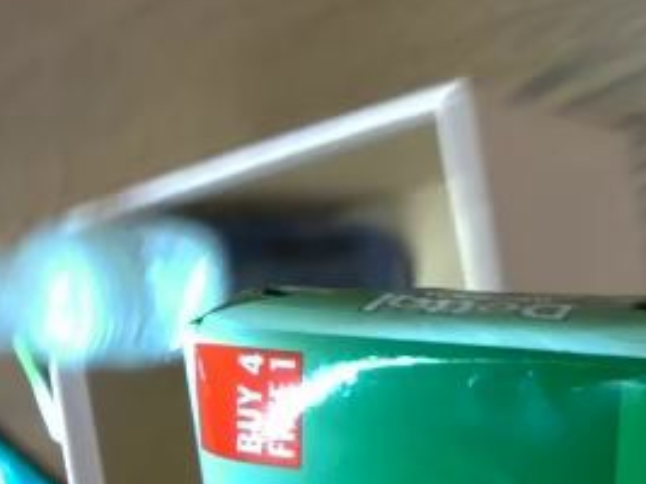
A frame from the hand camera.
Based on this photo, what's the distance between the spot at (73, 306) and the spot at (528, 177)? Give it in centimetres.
Around 13.1 cm.
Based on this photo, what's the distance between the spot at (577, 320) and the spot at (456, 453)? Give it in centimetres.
Around 1.6 cm.
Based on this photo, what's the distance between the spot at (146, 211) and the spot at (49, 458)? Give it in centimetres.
Around 31.6 cm.
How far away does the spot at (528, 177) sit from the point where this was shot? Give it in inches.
Around 7.3 in.
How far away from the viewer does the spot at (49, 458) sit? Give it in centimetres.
Around 51.1 cm.
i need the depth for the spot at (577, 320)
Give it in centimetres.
Around 6.8 cm.
